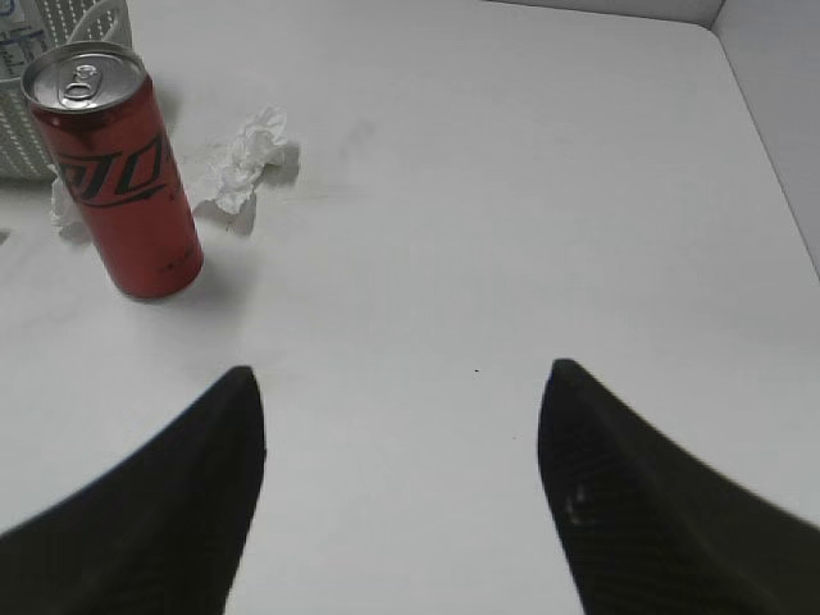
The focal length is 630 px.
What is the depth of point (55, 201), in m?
0.384
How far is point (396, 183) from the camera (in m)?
0.457
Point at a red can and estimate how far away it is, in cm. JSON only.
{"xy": [90, 90], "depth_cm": 27.8}
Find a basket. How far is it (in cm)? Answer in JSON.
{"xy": [109, 19], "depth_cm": 45.2}
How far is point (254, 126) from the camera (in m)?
0.430
